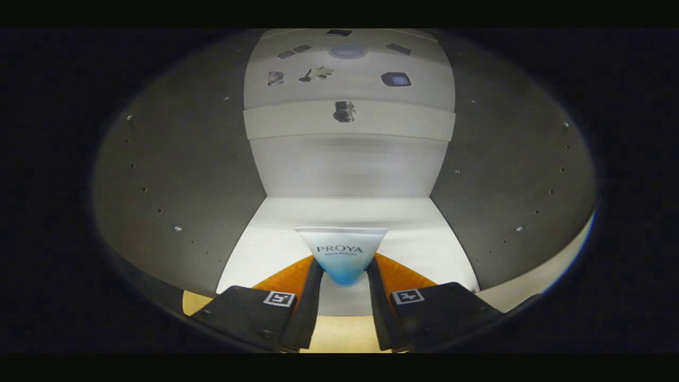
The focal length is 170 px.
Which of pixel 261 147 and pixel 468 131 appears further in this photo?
pixel 261 147

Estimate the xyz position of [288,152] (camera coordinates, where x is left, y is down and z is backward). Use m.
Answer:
(0.103, -0.099, -0.304)

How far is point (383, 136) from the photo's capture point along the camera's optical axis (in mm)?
284

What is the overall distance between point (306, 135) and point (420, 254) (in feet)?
0.966

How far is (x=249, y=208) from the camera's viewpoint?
0.296 metres

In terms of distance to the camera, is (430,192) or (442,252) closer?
(442,252)

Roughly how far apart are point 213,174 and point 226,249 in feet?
0.439

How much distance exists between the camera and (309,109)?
257mm

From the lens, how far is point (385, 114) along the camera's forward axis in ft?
0.851

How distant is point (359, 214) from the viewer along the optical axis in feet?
1.032

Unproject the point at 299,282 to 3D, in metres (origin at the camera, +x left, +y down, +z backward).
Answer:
(0.029, 0.062, -0.097)

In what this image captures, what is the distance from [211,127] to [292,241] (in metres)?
0.239

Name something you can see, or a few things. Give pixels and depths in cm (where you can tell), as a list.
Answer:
- tube (342, 253)
- pale back wall (347, 167): 32.4 cm

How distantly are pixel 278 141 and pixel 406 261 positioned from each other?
0.316 meters

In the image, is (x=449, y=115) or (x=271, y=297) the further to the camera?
(x=449, y=115)

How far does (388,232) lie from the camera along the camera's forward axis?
275mm

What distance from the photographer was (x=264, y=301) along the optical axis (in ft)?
0.208

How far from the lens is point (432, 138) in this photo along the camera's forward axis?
0.913 ft
